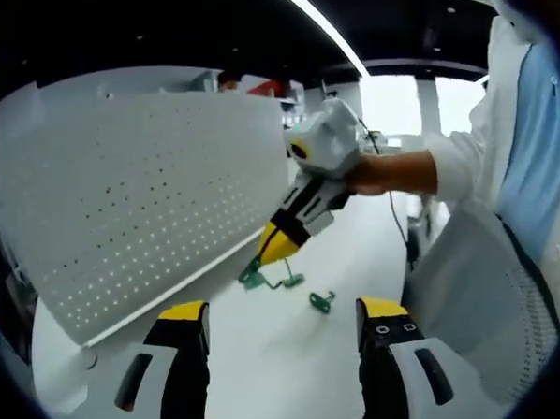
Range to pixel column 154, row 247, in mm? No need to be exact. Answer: about 302 mm
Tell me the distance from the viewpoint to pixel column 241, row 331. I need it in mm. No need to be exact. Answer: about 248 mm
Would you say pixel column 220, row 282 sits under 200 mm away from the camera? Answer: nope
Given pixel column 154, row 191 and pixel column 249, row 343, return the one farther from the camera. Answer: pixel column 154, row 191
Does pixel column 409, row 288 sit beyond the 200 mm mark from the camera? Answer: yep
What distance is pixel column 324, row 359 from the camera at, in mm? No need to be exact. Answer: about 189 mm
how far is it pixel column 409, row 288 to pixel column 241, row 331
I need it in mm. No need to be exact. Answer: about 281 mm
